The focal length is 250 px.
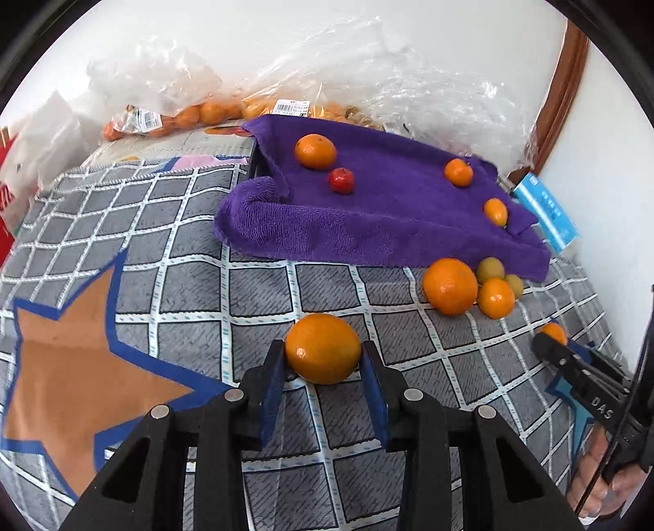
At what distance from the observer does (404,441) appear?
0.202 ft

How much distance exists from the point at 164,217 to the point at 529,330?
0.326 meters

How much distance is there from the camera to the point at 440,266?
6.12 inches

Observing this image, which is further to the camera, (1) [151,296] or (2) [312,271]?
(2) [312,271]

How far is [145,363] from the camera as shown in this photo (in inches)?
3.96

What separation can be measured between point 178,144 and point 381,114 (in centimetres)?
28.9

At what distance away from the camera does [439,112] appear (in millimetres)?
292

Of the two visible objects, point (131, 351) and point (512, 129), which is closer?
point (131, 351)

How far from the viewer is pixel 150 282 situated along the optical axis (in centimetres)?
12.6

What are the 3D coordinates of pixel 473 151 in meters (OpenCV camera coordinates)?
(0.272, -0.241, 0.349)

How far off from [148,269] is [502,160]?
24.88 inches

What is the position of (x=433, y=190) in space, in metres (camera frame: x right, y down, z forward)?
(0.133, -0.113, 0.270)

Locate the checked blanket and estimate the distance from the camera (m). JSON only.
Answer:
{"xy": [261, 286], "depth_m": 0.146}

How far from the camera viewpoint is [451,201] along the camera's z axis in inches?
10.40

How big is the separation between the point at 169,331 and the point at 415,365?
5.40 inches

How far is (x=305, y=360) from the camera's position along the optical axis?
103mm

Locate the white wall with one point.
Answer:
[300, 19]

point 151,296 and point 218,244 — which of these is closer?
point 151,296

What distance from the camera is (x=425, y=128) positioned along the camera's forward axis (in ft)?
1.051
